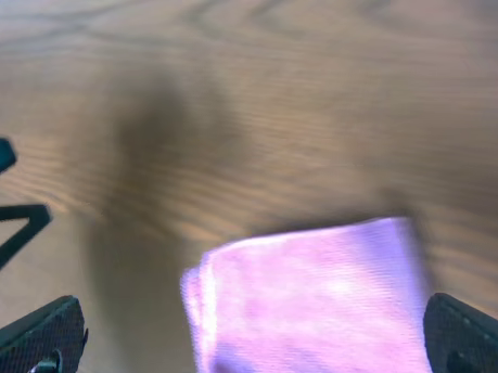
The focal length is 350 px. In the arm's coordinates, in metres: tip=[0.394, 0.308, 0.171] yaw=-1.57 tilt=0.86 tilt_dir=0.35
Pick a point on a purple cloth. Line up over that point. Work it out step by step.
Purple cloth: at (306, 299)
Going straight down, the gripper lands at: (331, 326)
Offset right in the picture ≈ -0.014 m
Offset up in the picture ≈ 0.016 m
Picture right, in the arm's axes = (cos(yaw), sin(yaw)) = (cos(-1.57), sin(-1.57)) = (0.001, -1.000)
Picture up, in the arm's axes = (-sin(yaw), cos(yaw)) = (1.000, 0.001)
Move = offset right * picture right + offset up * picture up = -0.014 * (0.001, -1.000) + 0.016 * (1.000, 0.001) = (0.016, 0.014) m
Target = tip + move = (0.394, 0.308) + (0.016, 0.014) = (0.410, 0.322) m
Length of the move = sqrt(0.016^2 + 0.014^2) = 0.021 m
Lined up to begin with (within 0.02 m)? 0.021 >= 0.02, so no
